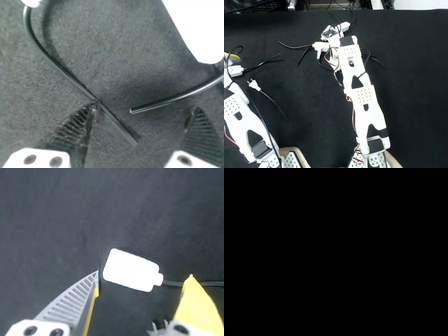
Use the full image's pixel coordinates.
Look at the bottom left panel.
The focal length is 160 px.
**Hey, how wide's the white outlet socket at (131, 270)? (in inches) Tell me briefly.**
The white outlet socket at (131, 270): about 1.3 in.

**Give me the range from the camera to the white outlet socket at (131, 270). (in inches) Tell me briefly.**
6.4 in or so.

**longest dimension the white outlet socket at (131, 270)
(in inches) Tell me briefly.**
2.4 in end to end.

